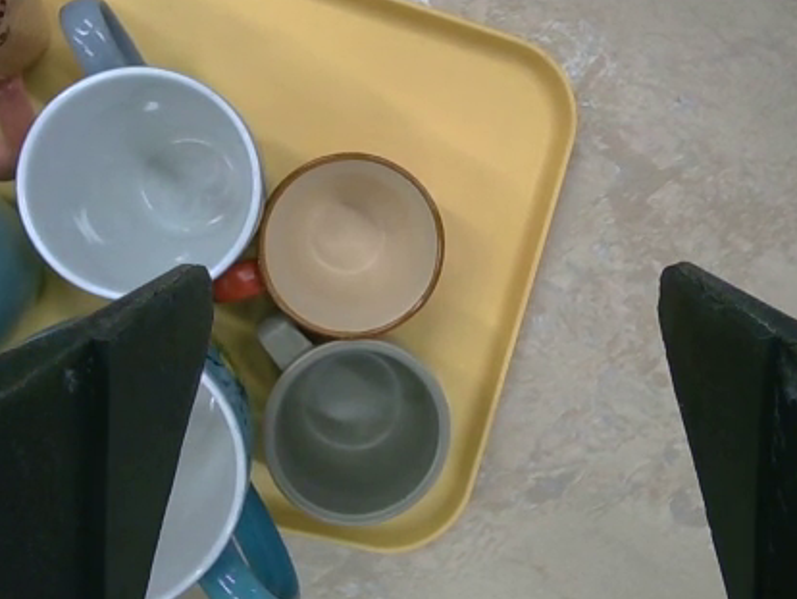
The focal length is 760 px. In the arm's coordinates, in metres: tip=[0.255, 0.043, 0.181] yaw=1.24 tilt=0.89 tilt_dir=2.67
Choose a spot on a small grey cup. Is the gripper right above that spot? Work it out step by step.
Small grey cup: at (357, 428)
Spot straight below the gripper: (372, 231)
Gap right in the image ≈ -0.007 m
Gap up in the image ≈ -0.081 m
Image right, in the arm's axes = (cos(yaw), sin(yaw)) = (cos(1.24), sin(1.24)) = (0.325, 0.946)
Image up, in the arm's axes = (-sin(yaw), cos(yaw)) = (-0.946, 0.325)
Move = gap right × image right + gap up × image up = -0.007 × (0.325, 0.946) + (-0.081) × (-0.946, 0.325) = (0.074, -0.033) m
Target = tip + move = (0.255, 0.043) + (0.074, -0.033) = (0.329, 0.010) m
Length of the move = √(0.074² + (-0.033)²) = 0.081 m
Lined up (within 0.02 m)? 0.081 ≥ 0.02, so no
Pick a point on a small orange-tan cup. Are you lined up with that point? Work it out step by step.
Small orange-tan cup: at (351, 245)
Spot straight below the gripper: (372, 231)
Gap right in the image ≈ -0.008 m
Gap up in the image ≈ -0.006 m
Image right, in the arm's axes = (cos(yaw), sin(yaw)) = (cos(1.24), sin(1.24)) = (0.325, 0.946)
Image up, in the arm's axes = (-sin(yaw), cos(yaw)) = (-0.946, 0.325)
Move = gap right × image right + gap up × image up = -0.008 × (0.325, 0.946) + (-0.006) × (-0.946, 0.325) = (0.003, -0.010) m
Target = tip + move = (0.255, 0.043) + (0.003, -0.010) = (0.258, 0.033) m
Length of the move = √(0.003² + (-0.010)²) = 0.010 m
Lined up (within 0.02 m)? 0.010 < 0.02, so yes
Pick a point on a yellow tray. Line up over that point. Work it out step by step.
Yellow tray: at (389, 81)
Spot straight below the gripper: (372, 231)
Gap right in the image ≈ 0.008 m
Gap up in the image ≈ 0.062 m
Image right, in the arm's axes = (cos(yaw), sin(yaw)) = (cos(1.24), sin(1.24)) = (0.325, 0.946)
Image up, in the arm's axes = (-sin(yaw), cos(yaw)) = (-0.946, 0.325)
Move = gap right × image right + gap up × image up = 0.008 × (0.325, 0.946) + 0.062 × (-0.946, 0.325) = (-0.056, 0.028) m
Target = tip + move = (0.255, 0.043) + (-0.056, 0.028) = (0.199, 0.071) m
Length of the move = √((-0.056)² + 0.028²) = 0.063 m
Lined up already (within 0.02 m)? 0.063 ≥ 0.02, so no
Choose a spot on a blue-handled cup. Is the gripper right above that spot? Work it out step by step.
Blue-handled cup: at (251, 582)
Spot straight below the gripper: (372, 231)
Gap right in the image ≈ -0.044 m
Gap up in the image ≈ -0.103 m
Image right, in the arm's axes = (cos(yaw), sin(yaw)) = (cos(1.24), sin(1.24)) = (0.325, 0.946)
Image up, in the arm's axes = (-sin(yaw), cos(yaw)) = (-0.946, 0.325)
Move = gap right × image right + gap up × image up = -0.044 × (0.325, 0.946) + (-0.103) × (-0.946, 0.325) = (0.083, -0.075) m
Target = tip + move = (0.255, 0.043) + (0.083, -0.075) = (0.338, -0.032) m
Length of the move = √(0.083² + (-0.075)²) = 0.112 m
Lined up (within 0.02 m)? 0.112 ≥ 0.02, so no
